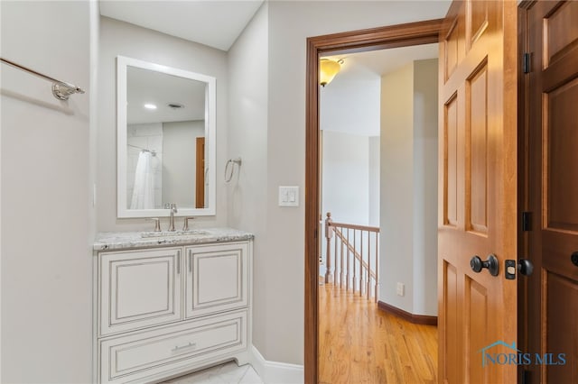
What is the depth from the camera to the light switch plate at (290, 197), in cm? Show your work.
Edge pixels: (288, 185), (288, 206)
Actual size parallel to the image plane ≈ 13.0 cm
Size in pixels = 206 - 185 = 21 px
Focal length ≈ 280 px
Distance = focal length · actual size / size in pixels = 280 · 13.0 / 21 = 173.3 cm
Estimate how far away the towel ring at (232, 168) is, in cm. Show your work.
Edge pixels: (235, 158), (229, 182)
Actual size parallel to the image plane ≈ 20.6 cm
Size in pixels = √((235 - 229)² + (182 - 158)²) = 25 px
Distance = focal length · actual size / size in pixels = 280 · 20.6 / 25 = 230.7 cm
